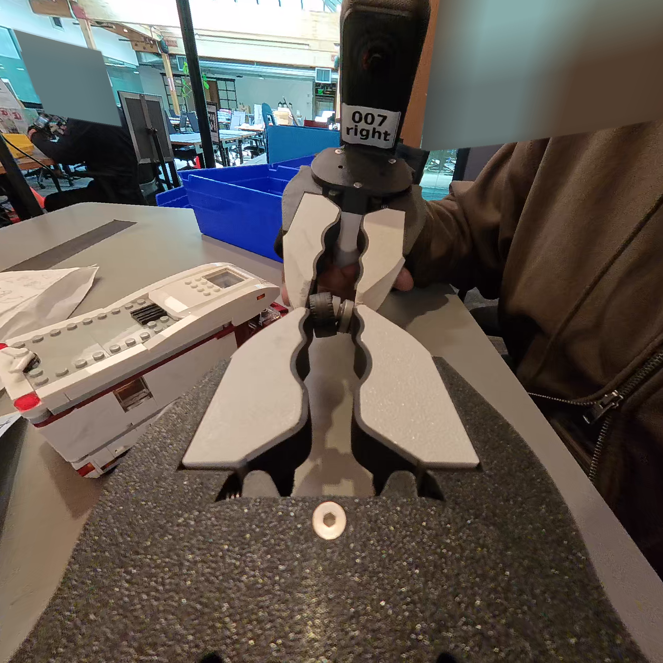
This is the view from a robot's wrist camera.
(1) Find the depth of the grey table near (154, 247). Answer in cm. Answer in JSON.
Solution: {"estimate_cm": 46.1}
(2) Figure out the depth difference between the spot at pixel (565, 330) and the closer black tyre near (322, 315)
Answer in cm. Answer in JSON.
Solution: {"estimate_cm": 10.9}
(3) From the camera's viewpoint, is the spot at pixel (473, 247) closer in than the spot at pixel (367, 287)? Answer in JSON.
Solution: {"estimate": false}
(4) Which is the more faraway one, the spot at pixel (630, 180) or the spot at pixel (334, 619)? Answer in JSON.
Solution: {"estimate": "spot at pixel (630, 180)"}
